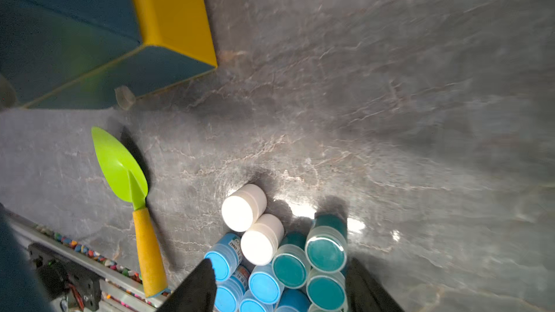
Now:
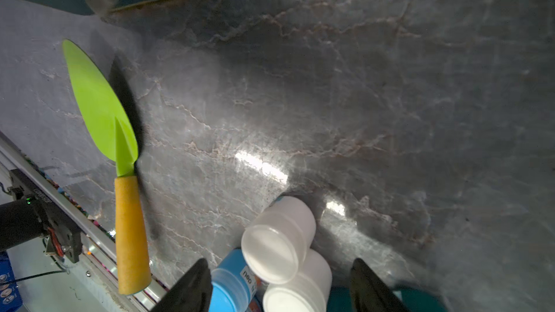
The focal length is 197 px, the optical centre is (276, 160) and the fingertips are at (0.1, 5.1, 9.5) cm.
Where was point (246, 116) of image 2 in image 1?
[214, 144]
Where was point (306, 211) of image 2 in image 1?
[258, 189]
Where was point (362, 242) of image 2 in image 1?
[292, 198]
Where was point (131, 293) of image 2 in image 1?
[154, 294]
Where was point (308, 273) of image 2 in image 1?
[264, 223]
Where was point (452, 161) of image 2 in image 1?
[314, 138]
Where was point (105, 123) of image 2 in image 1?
[121, 176]
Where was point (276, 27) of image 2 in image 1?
[220, 95]
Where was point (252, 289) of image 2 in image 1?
[238, 253]
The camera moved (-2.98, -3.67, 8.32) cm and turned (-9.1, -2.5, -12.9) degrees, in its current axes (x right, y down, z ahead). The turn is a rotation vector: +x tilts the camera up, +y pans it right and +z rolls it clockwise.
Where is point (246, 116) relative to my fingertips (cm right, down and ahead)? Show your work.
In image 1: (214, 144)
Lens distortion: small
Without the rotation = (214, 144) rotated by (9.1, 2.5, 12.9) degrees = (230, 100)
Shift in x = 230 - 246 = -16 px
Pixels from centre = 230 - 276 = -46 px
Depth = (focal length * move right - pixels from centre * move ahead) / shift = (197 * (-2.98) - (-46) * 8.32) / (-16) = (-587.06 - (-382.72)) / (-16) = -204.34 / (-16) = 12.8 cm
Right of the camera ≈ -1.9 cm
Down from the camera ≈ -2.7 cm
Offset = (right, down, depth) - fingertips = (-1.9, -2.7, 12.8) - (0.1, 5.1, 9.5) = (-2.0, -7.8, 3.3) cm
Between the fingers? no
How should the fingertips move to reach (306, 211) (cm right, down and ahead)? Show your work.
In image 1: (258, 189)
Lens distortion: small
Without the rotation = (258, 189) rotated by (9.1, 2.5, 12.9) degrees = (264, 154)
Shift in y = 154 - 211 = -57 px
Pixels from centre = 154 - 160 = -6 px
Depth = (focal length * move down - pixels from centre * move ahead) / shift = (197 * (-3.67) - (-6) * 8.32) / (-57) = (-722.99 - (-49.92)) / (-57) = -673.07 / (-57) = 11.8 cm
Right of the camera ≈ 1.8 cm
Down from the camera ≈ 2.8 cm
Offset = (right, down, depth) - fingertips = (1.8, 2.8, 11.8) - (0.1, 5.1, 9.5) = (1.7, -2.3, 2.3) cm
Between the fingers? no
